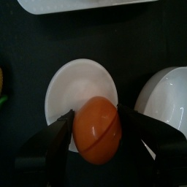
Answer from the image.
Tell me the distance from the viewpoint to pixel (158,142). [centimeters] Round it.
7 cm
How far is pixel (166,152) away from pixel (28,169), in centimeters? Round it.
9 cm
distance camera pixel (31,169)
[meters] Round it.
0.07 m
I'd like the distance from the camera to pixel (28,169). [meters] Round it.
0.07 m
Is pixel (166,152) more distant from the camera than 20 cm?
no
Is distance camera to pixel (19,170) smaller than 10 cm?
yes
